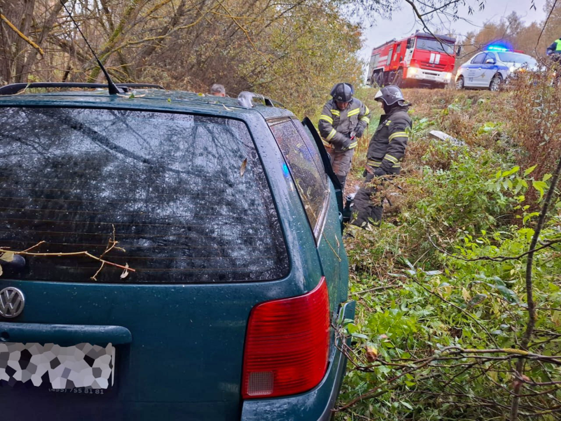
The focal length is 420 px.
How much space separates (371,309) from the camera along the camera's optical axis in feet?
10.2

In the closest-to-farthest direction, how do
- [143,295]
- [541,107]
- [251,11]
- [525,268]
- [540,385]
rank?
[143,295], [540,385], [525,268], [541,107], [251,11]

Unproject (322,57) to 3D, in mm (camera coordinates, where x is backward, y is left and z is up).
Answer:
(-10500, -1058, 3865)

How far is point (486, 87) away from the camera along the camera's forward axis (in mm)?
14312

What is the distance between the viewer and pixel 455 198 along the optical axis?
14.3ft

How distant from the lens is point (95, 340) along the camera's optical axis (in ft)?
3.99

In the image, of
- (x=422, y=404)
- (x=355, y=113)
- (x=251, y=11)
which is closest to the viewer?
(x=422, y=404)

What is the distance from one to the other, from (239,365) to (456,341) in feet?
4.50

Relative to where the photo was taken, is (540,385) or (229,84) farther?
(229,84)

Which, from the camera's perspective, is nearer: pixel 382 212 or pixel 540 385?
pixel 540 385

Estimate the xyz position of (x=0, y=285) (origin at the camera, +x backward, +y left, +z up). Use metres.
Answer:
(-1.26, 0.85, -0.23)

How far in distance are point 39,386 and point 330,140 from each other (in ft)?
18.0

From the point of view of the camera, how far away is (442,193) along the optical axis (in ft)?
14.6

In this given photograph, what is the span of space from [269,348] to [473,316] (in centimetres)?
168

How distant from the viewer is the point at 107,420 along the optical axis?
128 centimetres

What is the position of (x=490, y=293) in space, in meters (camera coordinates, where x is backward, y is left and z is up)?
(-2.48, -1.25, -0.50)

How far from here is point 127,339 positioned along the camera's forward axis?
1229 mm

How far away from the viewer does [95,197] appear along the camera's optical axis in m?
1.39

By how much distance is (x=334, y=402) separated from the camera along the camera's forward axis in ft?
5.25

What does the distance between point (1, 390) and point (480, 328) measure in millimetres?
2454

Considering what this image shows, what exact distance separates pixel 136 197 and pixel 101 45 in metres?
6.58

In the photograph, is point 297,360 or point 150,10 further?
point 150,10

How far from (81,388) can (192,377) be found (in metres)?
0.33
